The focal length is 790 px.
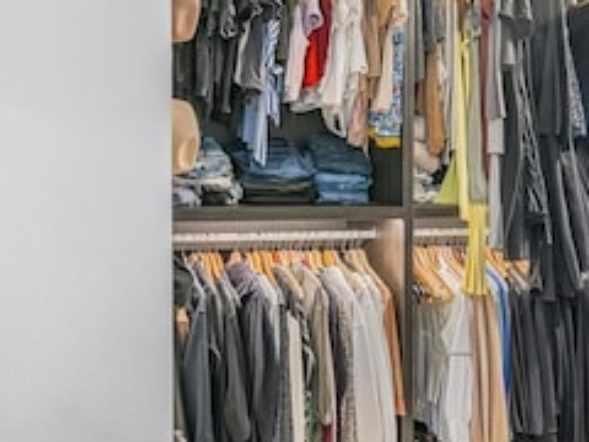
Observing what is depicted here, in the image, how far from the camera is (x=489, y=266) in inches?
111

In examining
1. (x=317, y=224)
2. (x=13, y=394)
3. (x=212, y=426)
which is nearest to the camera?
(x=13, y=394)

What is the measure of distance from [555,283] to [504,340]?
0.26 meters

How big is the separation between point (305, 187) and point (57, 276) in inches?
53.8

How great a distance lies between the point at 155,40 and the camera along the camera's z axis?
1.46 m

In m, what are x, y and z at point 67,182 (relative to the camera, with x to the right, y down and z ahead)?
(-0.41, -0.07, 1.40)

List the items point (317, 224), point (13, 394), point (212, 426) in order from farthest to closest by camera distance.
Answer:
1. point (317, 224)
2. point (212, 426)
3. point (13, 394)

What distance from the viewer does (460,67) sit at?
105 inches

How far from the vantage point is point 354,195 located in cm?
274

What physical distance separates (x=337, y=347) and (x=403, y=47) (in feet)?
3.29

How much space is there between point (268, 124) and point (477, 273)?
33.8 inches

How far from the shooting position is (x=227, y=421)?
93.5 inches

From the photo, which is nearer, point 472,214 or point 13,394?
point 13,394

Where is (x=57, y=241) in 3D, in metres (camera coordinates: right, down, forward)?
(-0.42, 0.03, 1.41)

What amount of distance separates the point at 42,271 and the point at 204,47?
1.22m

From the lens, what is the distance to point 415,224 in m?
3.00

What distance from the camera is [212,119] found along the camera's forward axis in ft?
8.79

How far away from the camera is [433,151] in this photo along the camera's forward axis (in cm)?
271

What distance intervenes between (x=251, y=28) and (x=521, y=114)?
93 cm

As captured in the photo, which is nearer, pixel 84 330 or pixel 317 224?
pixel 84 330

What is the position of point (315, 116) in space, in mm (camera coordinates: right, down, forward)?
(75, -395, 2950)

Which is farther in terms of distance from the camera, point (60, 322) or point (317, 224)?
point (317, 224)

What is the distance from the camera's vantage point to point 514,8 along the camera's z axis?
104 inches
